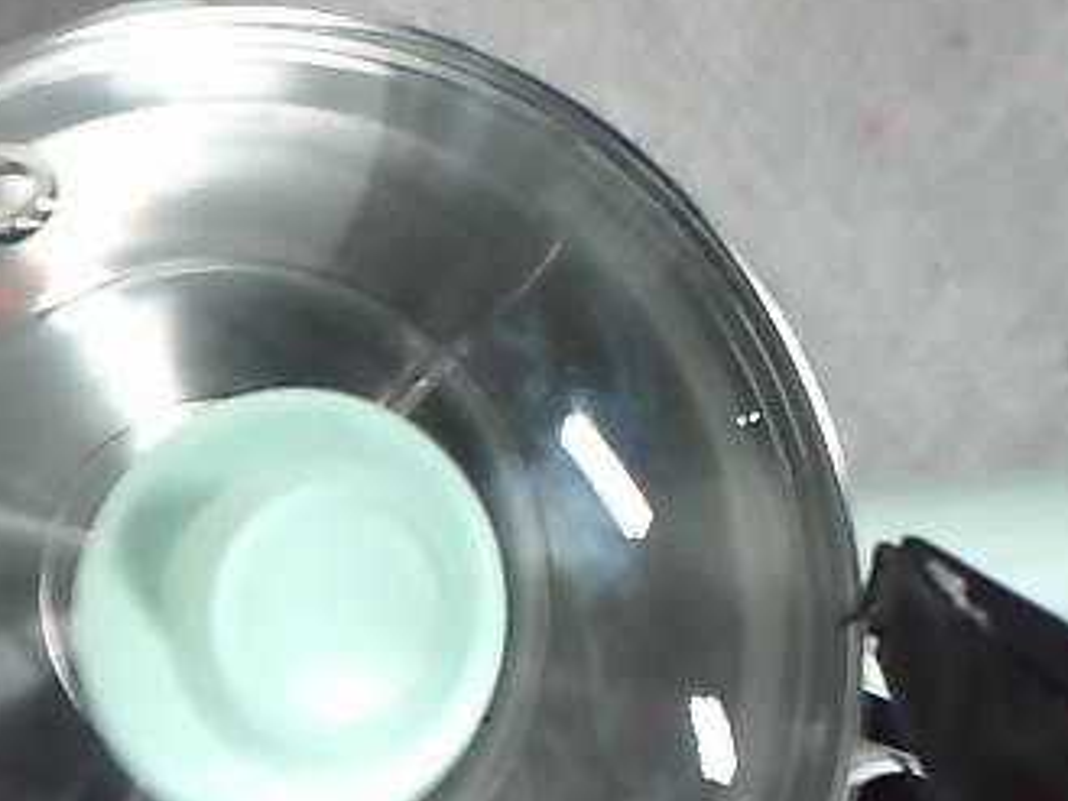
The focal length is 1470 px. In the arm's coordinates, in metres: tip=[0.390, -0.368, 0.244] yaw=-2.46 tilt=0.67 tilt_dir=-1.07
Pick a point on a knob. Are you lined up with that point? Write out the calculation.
Knob: at (287, 608)
Going straight down, the gripper lands at: (341, 608)
Offset right in the image ≈ -0.005 m
Offset up in the image ≈ 0.000 m
Image right, in the arm's axes = (cos(yaw), sin(yaw)) = (cos(-2.46), sin(-2.46)) = (-0.777, -0.630)
Image up, in the arm's axes = (-sin(yaw), cos(yaw)) = (0.630, -0.777)
Move = offset right * image right + offset up * image up = -0.005 * (-0.777, -0.630) + 0.000 * (0.630, -0.777) = (0.004, 0.003) m
Goal = tip + move = (0.390, -0.368) + (0.004, 0.003) = (0.394, -0.365) m
Length of the move = sqrt(0.004^2 + 0.003^2) = 0.005 m
Lined up (within 0.02 m)? 0.005 < 0.02, so yes
